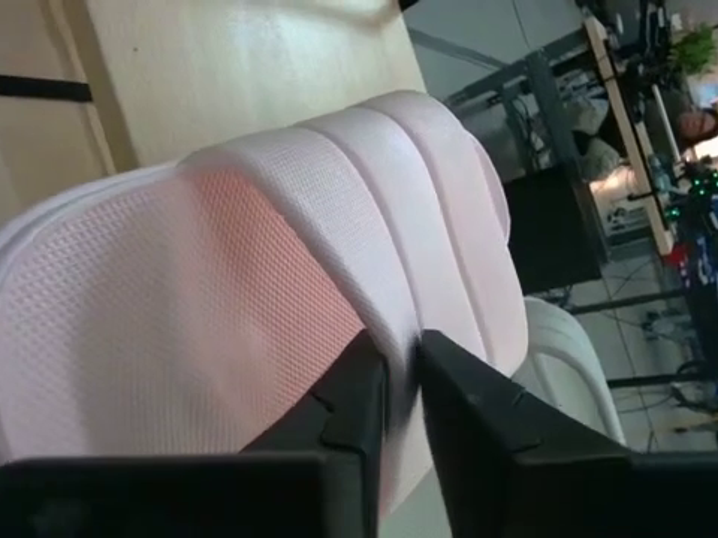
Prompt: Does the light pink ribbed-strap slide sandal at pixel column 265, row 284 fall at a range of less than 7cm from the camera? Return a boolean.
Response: False

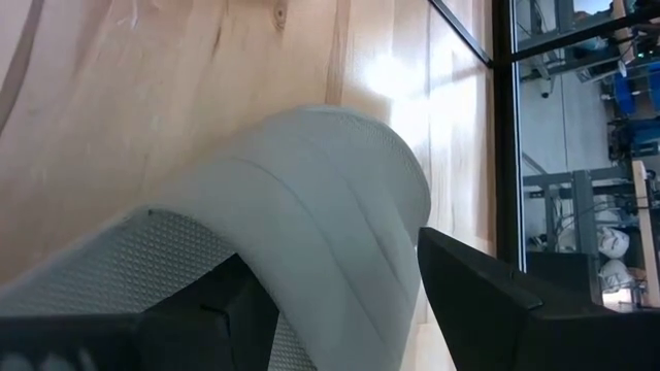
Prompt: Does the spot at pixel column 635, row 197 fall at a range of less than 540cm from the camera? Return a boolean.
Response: True

